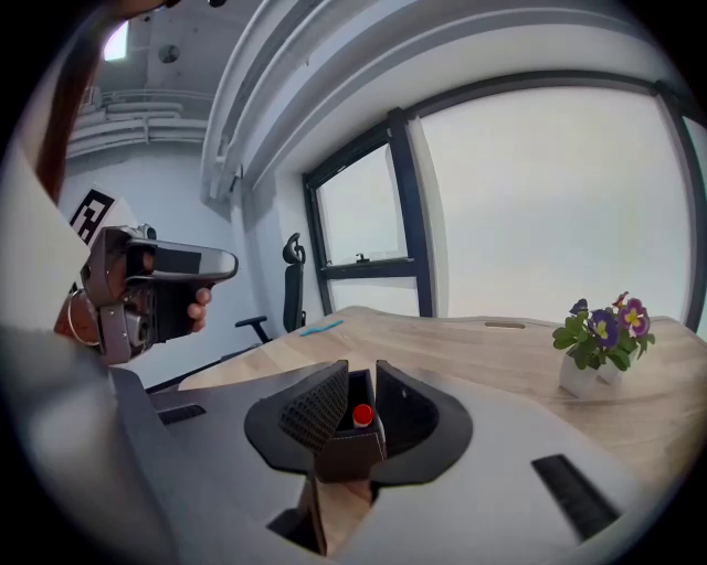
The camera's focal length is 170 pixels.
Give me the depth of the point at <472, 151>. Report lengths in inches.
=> The depth is 23.0 inches.
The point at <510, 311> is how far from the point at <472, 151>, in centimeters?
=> The distance is about 79.4 centimeters.
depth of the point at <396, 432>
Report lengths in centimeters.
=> Its depth is about 7.4 centimeters.
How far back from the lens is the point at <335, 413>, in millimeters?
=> The depth is 85 millimeters.
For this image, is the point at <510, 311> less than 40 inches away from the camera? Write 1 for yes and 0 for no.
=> 1
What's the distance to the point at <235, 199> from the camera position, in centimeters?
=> Looks like 136.1 centimeters.
